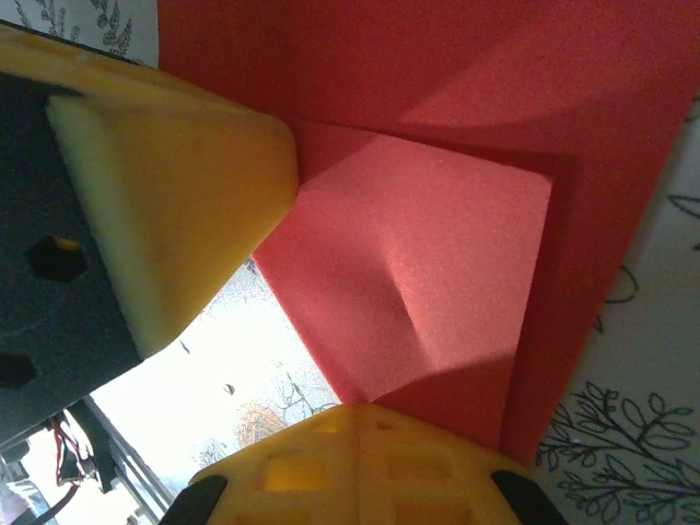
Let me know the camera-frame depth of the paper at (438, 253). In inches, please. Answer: ~2.6 inches.
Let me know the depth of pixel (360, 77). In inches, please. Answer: ~2.5 inches.
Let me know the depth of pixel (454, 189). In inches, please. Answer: ~2.4 inches.
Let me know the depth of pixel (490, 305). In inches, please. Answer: ~2.5 inches.
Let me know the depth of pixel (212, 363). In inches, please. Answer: ~5.3 inches.
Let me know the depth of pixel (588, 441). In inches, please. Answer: ~2.4 inches.
